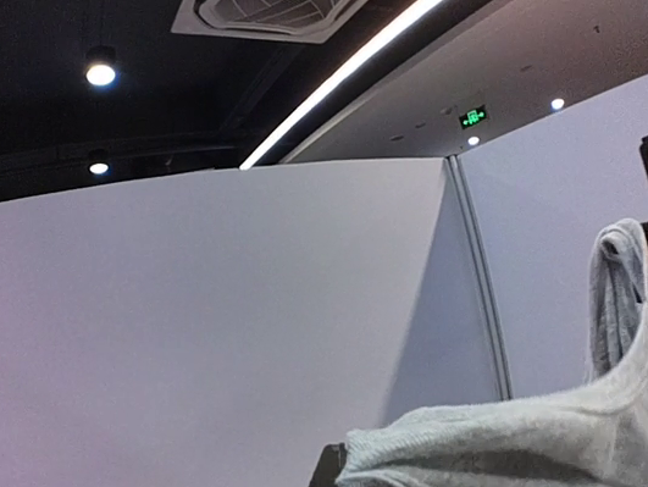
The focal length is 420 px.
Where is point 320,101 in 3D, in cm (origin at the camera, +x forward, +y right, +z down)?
(342.6, -3.9, -121.3)

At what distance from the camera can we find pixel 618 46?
8.004ft

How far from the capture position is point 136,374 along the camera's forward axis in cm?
58.5

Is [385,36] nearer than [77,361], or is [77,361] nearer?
[77,361]

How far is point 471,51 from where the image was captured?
8.790 feet

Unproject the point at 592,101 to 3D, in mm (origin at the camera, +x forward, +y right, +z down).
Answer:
(686, 540, -290)

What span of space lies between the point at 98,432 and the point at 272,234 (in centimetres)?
45.6

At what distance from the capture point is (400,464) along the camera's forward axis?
0.280ft

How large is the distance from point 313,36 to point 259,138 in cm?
183.1

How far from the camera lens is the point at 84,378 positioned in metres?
0.543

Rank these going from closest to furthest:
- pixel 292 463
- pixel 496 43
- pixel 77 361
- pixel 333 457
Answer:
pixel 333 457 < pixel 77 361 < pixel 292 463 < pixel 496 43

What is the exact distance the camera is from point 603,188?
27.66 inches

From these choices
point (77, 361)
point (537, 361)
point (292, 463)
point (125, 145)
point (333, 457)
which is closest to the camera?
point (333, 457)

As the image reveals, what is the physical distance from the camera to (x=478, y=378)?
0.944 meters

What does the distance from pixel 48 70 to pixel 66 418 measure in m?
2.724

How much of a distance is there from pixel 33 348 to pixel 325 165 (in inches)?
25.09

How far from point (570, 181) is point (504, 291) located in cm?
32.6

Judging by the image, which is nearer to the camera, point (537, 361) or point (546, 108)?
point (537, 361)

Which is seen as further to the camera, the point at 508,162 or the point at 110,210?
the point at 508,162

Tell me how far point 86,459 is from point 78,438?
1.38 inches

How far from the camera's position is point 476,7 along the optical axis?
2245 mm

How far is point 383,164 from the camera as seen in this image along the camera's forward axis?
36.27 inches

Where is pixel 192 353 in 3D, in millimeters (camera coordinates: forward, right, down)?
(637, -215, 177)
